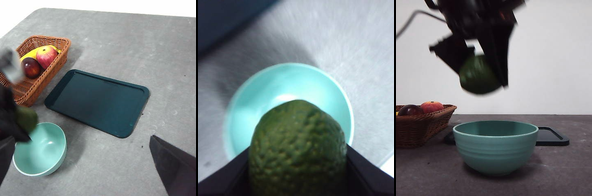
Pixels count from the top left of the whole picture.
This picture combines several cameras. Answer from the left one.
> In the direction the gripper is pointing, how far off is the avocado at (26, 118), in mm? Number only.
203
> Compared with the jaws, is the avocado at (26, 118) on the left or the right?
left
